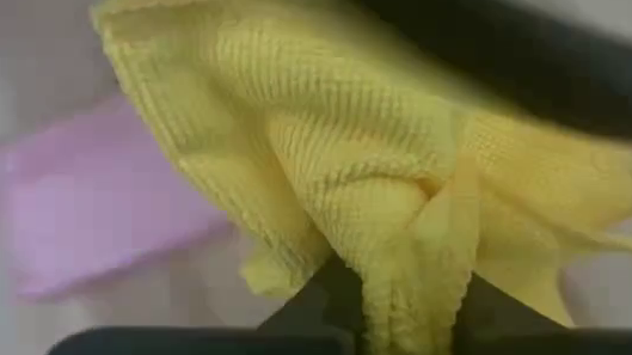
Between point (43, 57) and the yellow fabric @ (366, 189), the one lying at greater depth is point (43, 57).
Point (565, 11) sits fourteen centimetres from the camera.
The nearer to the camera, of point (149, 151) and point (596, 275), is point (596, 275).
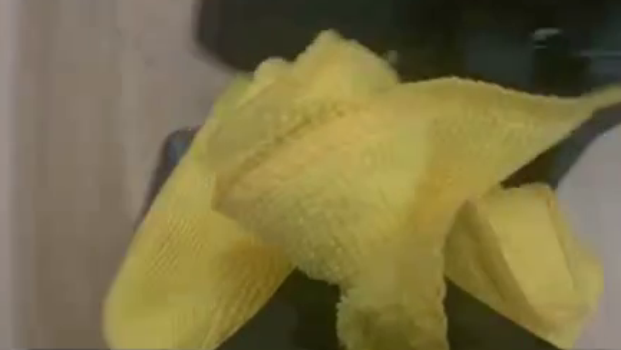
Between point (484, 337) and point (2, 165), the one lying at greater depth is point (2, 165).
Point (38, 224) sits sixteen centimetres from the camera.
The nearer to the camera, of point (36, 287) and point (224, 12), is point (224, 12).
